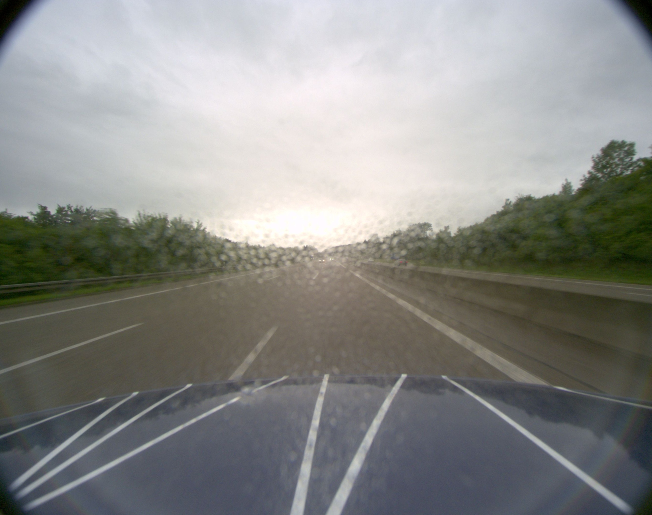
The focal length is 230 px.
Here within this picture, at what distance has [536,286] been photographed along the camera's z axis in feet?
45.3

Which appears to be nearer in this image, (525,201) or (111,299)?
(111,299)

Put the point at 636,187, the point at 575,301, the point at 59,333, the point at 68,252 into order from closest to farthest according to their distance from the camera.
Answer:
the point at 59,333, the point at 575,301, the point at 68,252, the point at 636,187

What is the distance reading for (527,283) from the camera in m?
16.1

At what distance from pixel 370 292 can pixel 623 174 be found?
5493 cm

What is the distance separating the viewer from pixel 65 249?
49.3 feet

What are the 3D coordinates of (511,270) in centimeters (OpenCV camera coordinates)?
(2604, 152, 3237)

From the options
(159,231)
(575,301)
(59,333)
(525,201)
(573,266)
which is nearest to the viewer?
(59,333)

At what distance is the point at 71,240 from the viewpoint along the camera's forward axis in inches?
596

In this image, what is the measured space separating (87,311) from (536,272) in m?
39.5

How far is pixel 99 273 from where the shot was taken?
54.0 ft

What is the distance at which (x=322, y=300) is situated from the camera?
8999 millimetres

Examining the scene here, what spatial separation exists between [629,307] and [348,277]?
44.2ft

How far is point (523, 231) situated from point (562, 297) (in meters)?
32.7

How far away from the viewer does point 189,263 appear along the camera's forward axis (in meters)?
28.7

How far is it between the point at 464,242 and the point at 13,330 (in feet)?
186

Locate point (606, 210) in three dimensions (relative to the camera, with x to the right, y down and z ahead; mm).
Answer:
(36221, -6474, 29721)

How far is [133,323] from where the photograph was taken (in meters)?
6.37

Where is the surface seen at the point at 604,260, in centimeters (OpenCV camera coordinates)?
(2686, 4, 2221)

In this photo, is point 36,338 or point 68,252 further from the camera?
point 68,252

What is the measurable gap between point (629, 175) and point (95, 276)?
203 ft

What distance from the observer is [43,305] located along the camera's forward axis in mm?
9351

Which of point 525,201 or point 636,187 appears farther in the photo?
point 525,201
